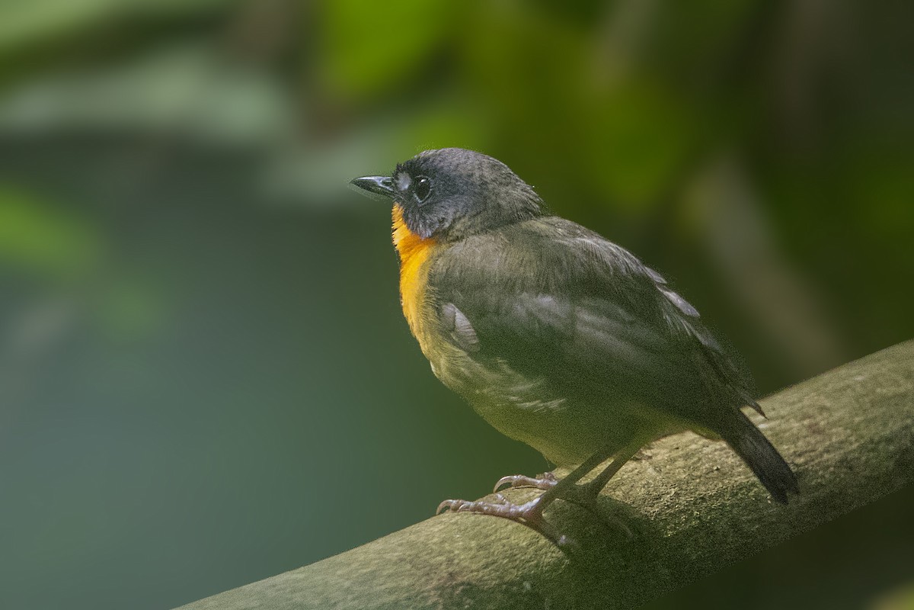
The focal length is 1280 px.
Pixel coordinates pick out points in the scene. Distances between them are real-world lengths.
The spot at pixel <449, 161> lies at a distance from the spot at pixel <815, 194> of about 146mm.
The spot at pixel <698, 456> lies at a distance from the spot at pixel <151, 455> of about 139mm.
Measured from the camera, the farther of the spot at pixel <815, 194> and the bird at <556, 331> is the spot at pixel <815, 194>.
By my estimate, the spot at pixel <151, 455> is 319mm from the camera.
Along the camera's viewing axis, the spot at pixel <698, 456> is 333mm out.
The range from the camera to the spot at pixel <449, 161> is 300mm.
